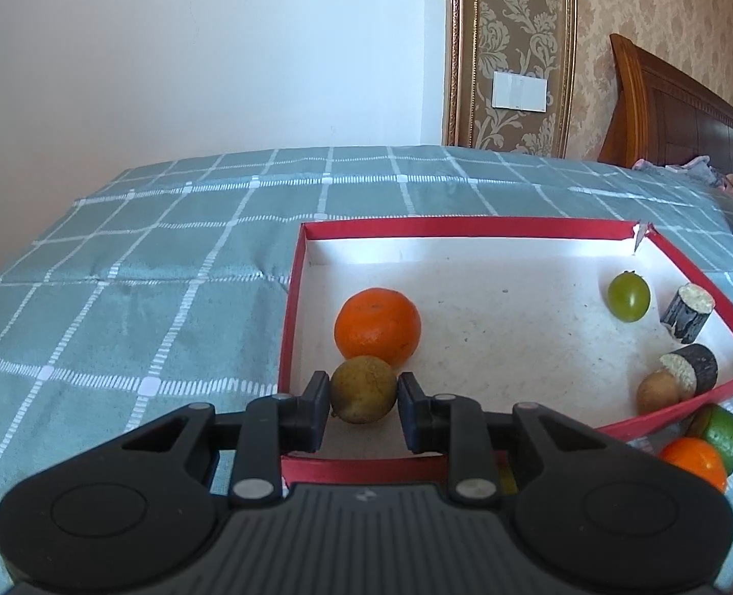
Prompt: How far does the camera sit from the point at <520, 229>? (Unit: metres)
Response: roughly 0.285 metres

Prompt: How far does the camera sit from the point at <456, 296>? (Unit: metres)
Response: roughly 0.250 metres

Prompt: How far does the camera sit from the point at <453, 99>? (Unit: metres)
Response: roughly 0.726 metres

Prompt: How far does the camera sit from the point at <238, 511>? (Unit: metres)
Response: roughly 0.054 metres

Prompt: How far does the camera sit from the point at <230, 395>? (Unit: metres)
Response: roughly 0.180 metres

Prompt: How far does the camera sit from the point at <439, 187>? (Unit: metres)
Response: roughly 0.432 metres

